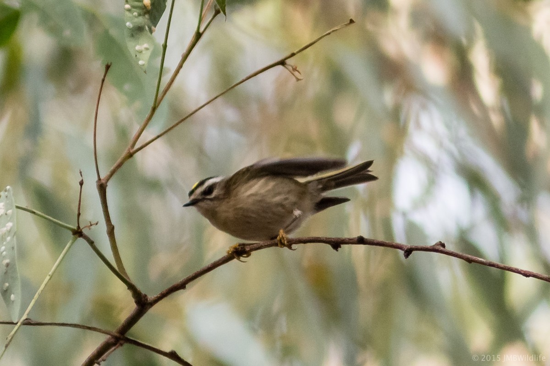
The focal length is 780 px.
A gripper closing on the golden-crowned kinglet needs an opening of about 3.8cm.
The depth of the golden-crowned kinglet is 39.6cm.
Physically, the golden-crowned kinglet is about 9.8cm in length.
